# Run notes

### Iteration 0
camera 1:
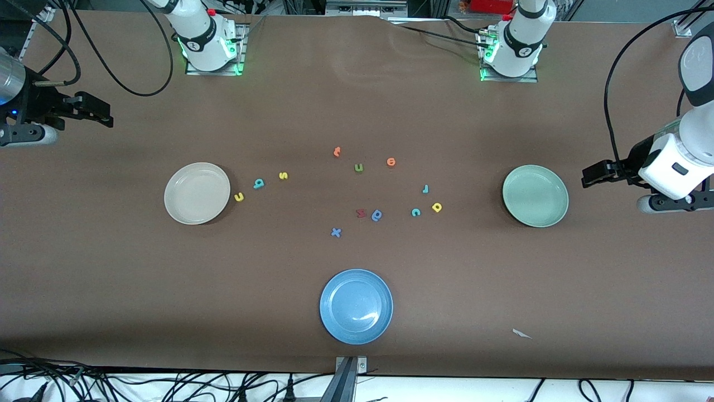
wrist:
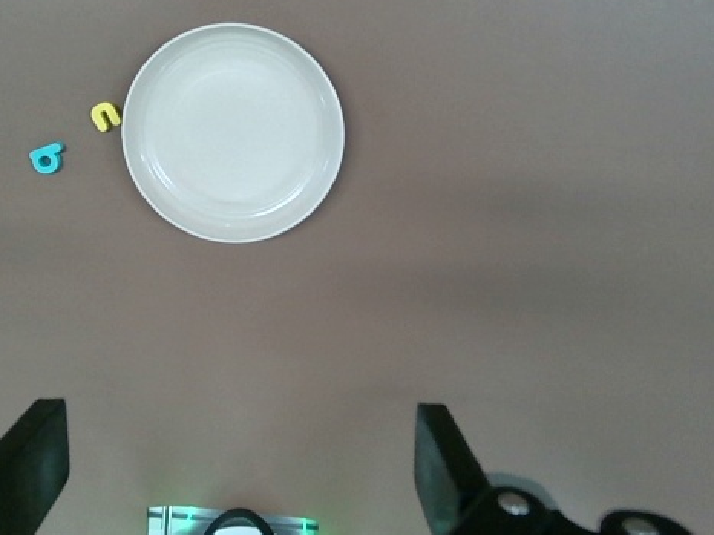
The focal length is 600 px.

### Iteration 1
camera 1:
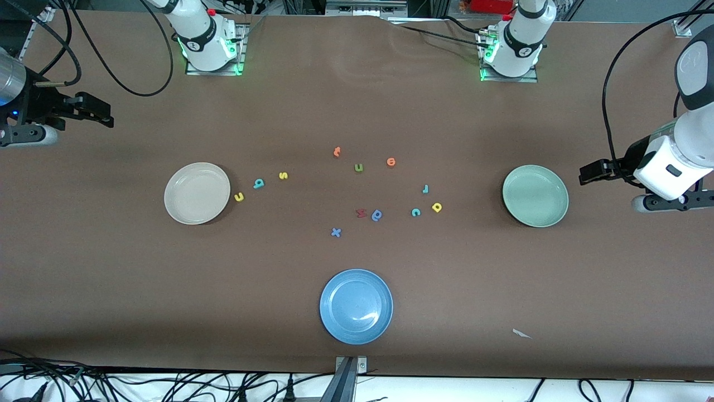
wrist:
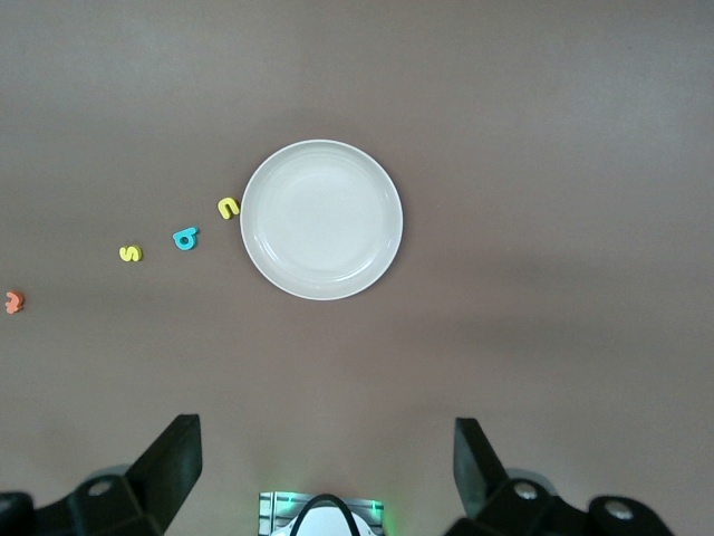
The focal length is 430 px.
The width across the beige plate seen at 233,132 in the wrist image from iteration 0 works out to 20.2 cm.
